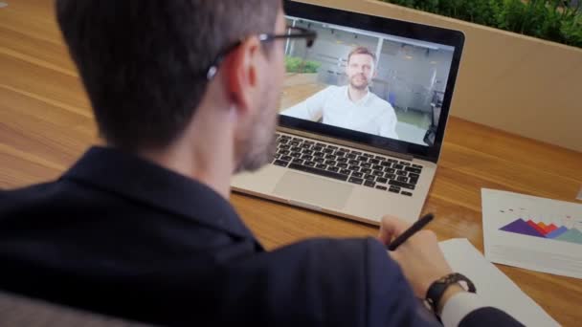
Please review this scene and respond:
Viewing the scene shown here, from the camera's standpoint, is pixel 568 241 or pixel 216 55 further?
pixel 568 241

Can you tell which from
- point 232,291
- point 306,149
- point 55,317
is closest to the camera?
point 55,317

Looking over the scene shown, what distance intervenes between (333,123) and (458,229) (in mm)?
328

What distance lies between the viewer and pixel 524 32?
1335 mm

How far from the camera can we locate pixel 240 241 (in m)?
0.56

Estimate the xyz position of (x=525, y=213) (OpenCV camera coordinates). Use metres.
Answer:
(0.43, 0.09, 1.08)

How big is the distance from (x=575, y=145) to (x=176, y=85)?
3.51 ft

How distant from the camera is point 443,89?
45.1 inches

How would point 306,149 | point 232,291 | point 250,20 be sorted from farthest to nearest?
point 306,149 → point 250,20 → point 232,291

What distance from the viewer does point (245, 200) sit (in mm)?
1039

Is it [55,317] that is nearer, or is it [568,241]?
[55,317]

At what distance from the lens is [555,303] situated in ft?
2.95

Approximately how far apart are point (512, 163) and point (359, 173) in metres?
0.36

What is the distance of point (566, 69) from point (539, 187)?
29 centimetres

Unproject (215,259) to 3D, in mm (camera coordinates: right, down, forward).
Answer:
(-64, 82, 509)

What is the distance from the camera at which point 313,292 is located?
0.51 metres

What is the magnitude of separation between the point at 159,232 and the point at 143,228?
0.6 inches

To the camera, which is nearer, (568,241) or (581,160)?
(568,241)

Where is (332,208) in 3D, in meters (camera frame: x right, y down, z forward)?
(0.07, 0.08, 1.02)

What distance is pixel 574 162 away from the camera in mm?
1288

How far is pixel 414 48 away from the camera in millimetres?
1155

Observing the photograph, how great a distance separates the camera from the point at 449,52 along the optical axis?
1.13 metres

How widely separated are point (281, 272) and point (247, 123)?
0.63 ft
